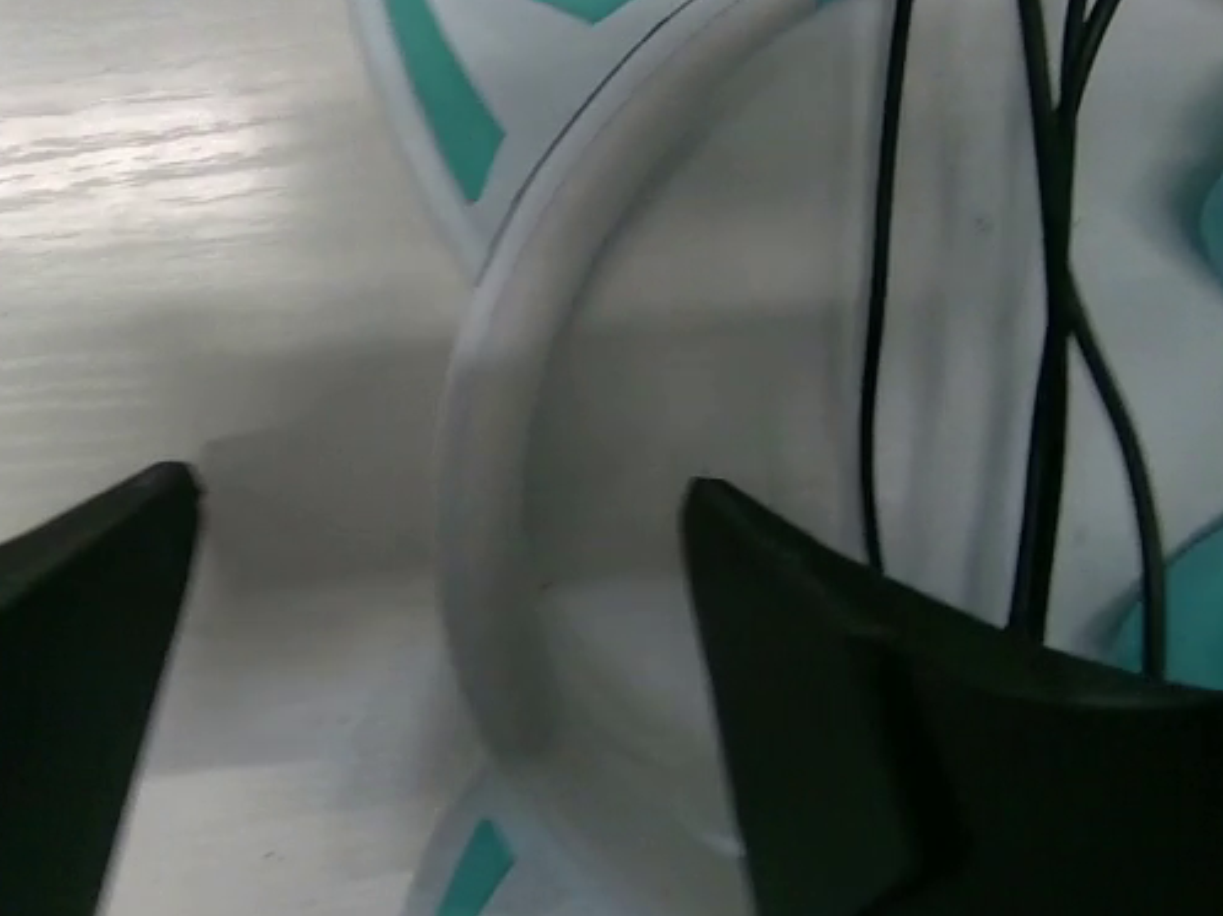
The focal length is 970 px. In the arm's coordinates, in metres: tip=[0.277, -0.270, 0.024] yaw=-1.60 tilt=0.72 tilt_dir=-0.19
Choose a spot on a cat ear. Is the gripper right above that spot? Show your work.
Cat ear: at (499, 6)
Where the gripper would land: (428, 472)
Gap right in the picture ≈ 0.011 m
Gap up in the picture ≈ 0.072 m
Picture right, in the arm's axes = (cos(yaw), sin(yaw)) = (cos(-1.60), sin(-1.60)) = (-0.029, -1.000)
Picture up, in the arm's axes = (-sin(yaw), cos(yaw)) = (1.000, -0.029)
Move = gap right × picture right + gap up × picture up = 0.011 × (-0.029, -1.000) + 0.072 × (1.000, -0.029) = (0.072, -0.013) m
Target = tip + move = (0.277, -0.270) + (0.072, -0.013) = (0.349, -0.283) m
Length of the move = √(0.072² + (-0.013)²) = 0.073 m
Lined up (within 0.02 m)? 0.073 ≥ 0.02, so no
